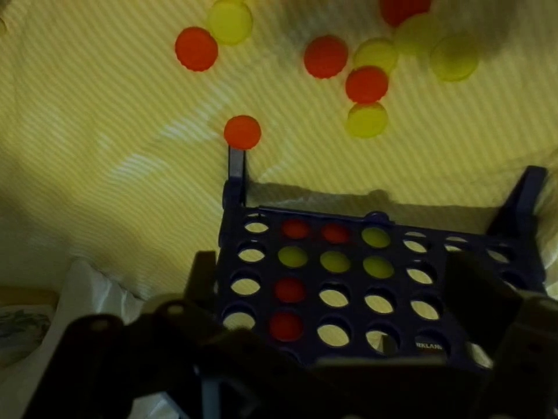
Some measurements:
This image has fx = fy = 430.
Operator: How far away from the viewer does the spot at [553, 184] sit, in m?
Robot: It's 0.373 m away.
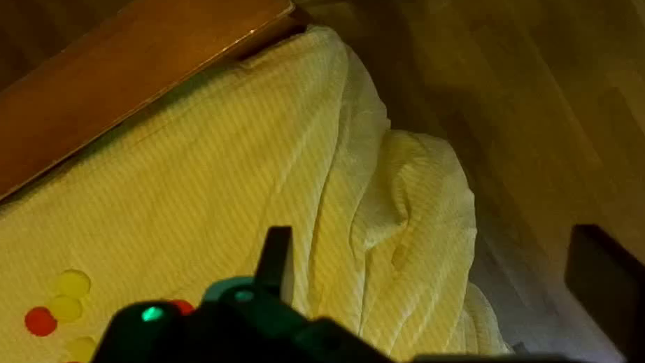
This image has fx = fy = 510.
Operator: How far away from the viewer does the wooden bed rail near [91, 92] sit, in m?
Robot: It's 0.394 m away.
